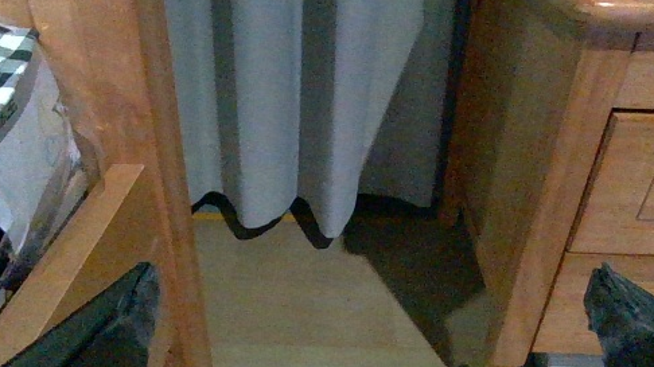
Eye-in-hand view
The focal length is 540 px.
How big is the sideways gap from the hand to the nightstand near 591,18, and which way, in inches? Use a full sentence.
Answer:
The side-to-side move that centers the gripper on the nightstand near 591,18 is 7.3 in to the right.
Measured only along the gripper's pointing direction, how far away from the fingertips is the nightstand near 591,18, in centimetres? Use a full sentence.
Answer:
To be level with the nightstand near 591,18, the gripper must still advance 31.0 cm.
